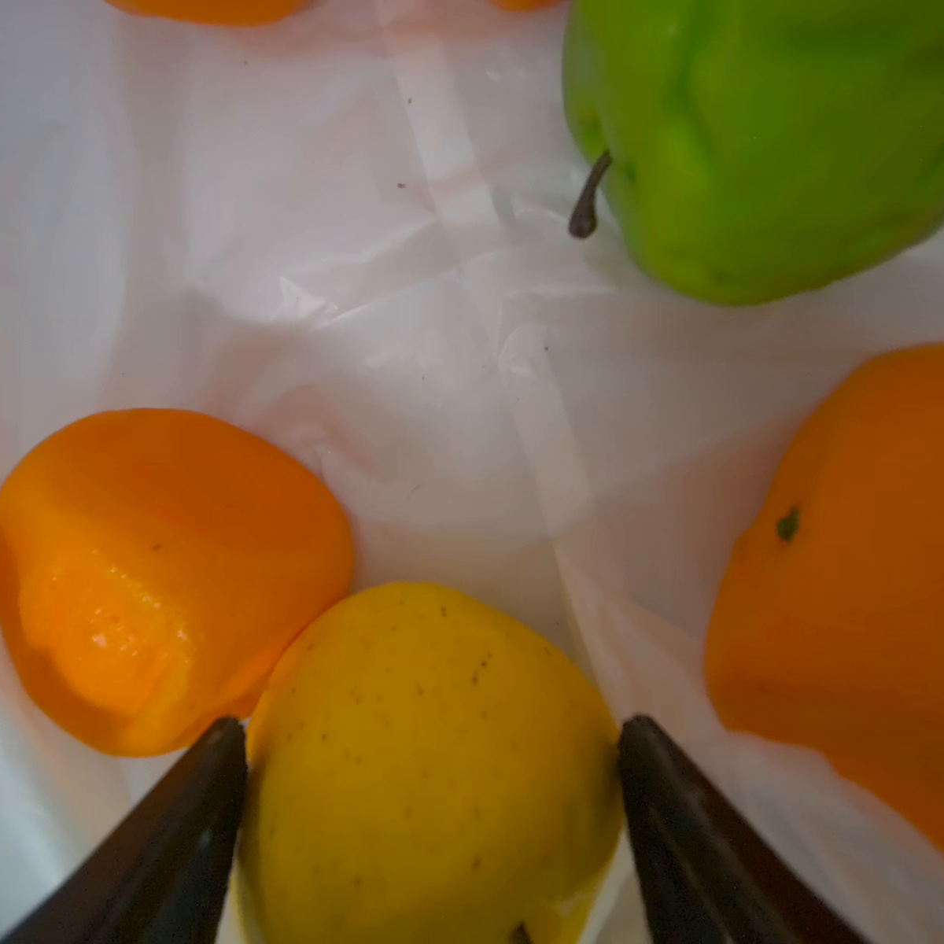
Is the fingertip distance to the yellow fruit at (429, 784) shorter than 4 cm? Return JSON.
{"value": true}

